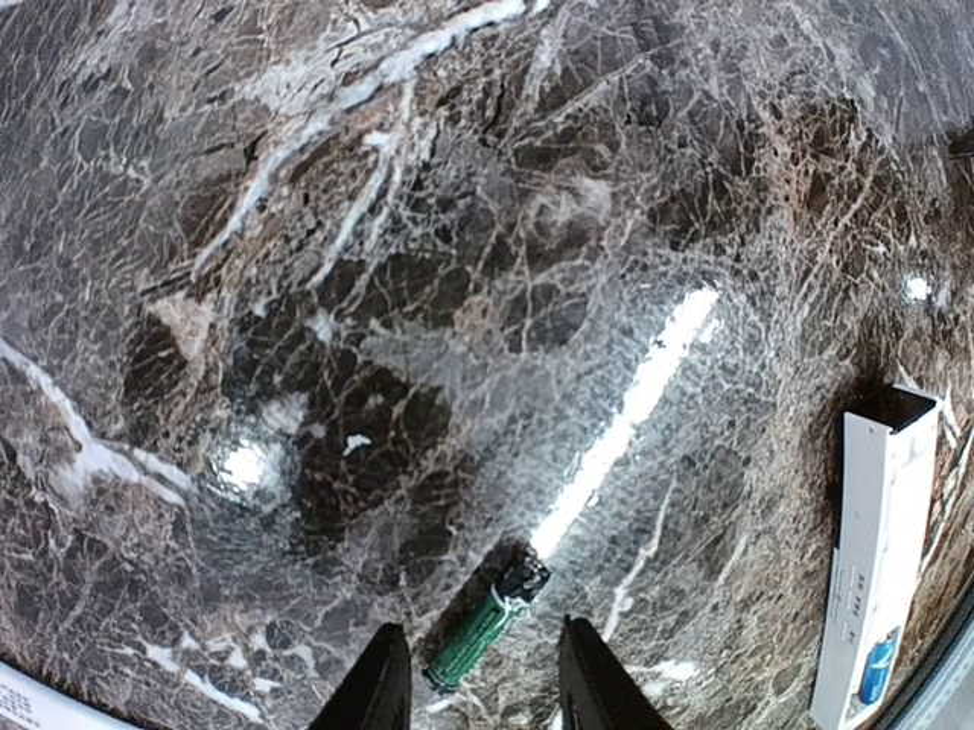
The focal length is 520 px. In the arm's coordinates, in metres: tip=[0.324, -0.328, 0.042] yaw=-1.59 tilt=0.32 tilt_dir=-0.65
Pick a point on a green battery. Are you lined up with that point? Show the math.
Green battery: pixel (525, 577)
Going straight down, the gripper lands at: (464, 576)
Offset right in the picture ≈ 0.013 m
Offset up in the picture ≈ 0.002 m
Picture right, in the arm's axes = (cos(yaw), sin(yaw)) = (cos(-1.59), sin(-1.59)) = (-0.019, -1.000)
Picture up, in the arm's axes = (-sin(yaw), cos(yaw)) = (1.000, -0.019)
Move = offset right · picture right + offset up · picture up = 0.013 · (-0.019, -1.000) + 0.002 · (1.000, -0.019) = (0.002, -0.013) m
New position = tip + move = (0.324, -0.328) + (0.002, -0.013) = (0.326, -0.341) m
Length of the move = √(0.002² + (-0.013)²) = 0.013 m
Lined up (within 0.02 m)? 0.013 < 0.02, so yes
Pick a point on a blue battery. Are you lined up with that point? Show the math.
Blue battery: pixel (880, 660)
Going straight down, the gripper lands at: (464, 576)
Offset right in the picture ≈ 0.155 m
Offset up in the picture ≈ -0.069 m
Picture right, in the arm's axes = (cos(yaw), sin(yaw)) = (cos(-1.59), sin(-1.59)) = (-0.019, -1.000)
Picture up, in the arm's axes = (-sin(yaw), cos(yaw)) = (1.000, -0.019)
Move = offset right · picture right + offset up · picture up = 0.155 · (-0.019, -1.000) + (-0.069) · (1.000, -0.019) = (-0.072, -0.154) m
New position = tip + move = (0.324, -0.328) + (-0.072, -0.154) = (0.252, -0.482) m
Length of the move = √((-0.072)² + (-0.154)²) = 0.170 m
Lined up (within 0.02 m)? 0.170 ≥ 0.02, so no
